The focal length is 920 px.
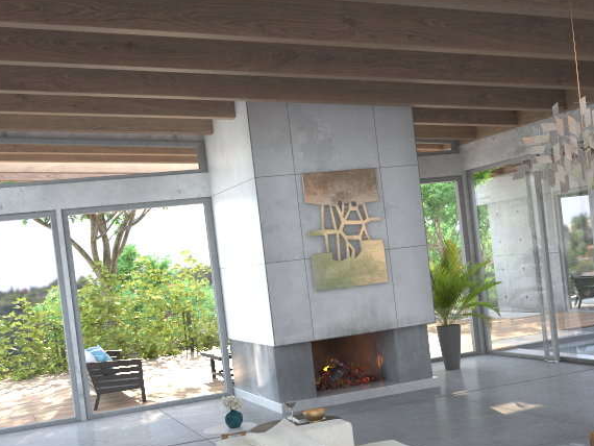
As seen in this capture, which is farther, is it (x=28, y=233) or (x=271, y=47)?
(x=28, y=233)

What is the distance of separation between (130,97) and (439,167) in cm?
548

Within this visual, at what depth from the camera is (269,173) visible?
1050 centimetres

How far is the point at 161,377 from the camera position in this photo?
12069mm

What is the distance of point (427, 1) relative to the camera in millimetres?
6642

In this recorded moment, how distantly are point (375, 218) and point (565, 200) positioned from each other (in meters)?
2.58

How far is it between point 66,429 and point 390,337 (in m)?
4.05

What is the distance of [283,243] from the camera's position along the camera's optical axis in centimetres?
1049

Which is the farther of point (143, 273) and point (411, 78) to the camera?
point (143, 273)

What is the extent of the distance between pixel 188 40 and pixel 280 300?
10.8 feet

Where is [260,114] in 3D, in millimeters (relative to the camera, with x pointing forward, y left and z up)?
(10516, 411, 1217)

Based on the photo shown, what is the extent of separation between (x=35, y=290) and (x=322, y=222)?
380 centimetres

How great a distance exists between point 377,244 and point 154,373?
11.5 feet

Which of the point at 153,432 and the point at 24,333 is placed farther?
the point at 24,333

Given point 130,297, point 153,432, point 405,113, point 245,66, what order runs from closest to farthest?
point 245,66 < point 153,432 < point 405,113 < point 130,297

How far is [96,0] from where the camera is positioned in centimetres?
705

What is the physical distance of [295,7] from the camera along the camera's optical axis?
756 centimetres

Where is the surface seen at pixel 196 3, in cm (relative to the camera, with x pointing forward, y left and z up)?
(730, 77, 168)

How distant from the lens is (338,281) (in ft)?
34.9

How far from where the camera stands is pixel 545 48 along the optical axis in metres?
8.30

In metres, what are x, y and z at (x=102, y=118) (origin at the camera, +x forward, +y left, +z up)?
(11.52, 2.37, 1.27)

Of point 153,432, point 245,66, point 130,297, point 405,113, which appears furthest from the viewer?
point 130,297

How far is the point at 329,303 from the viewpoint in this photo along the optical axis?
418 inches
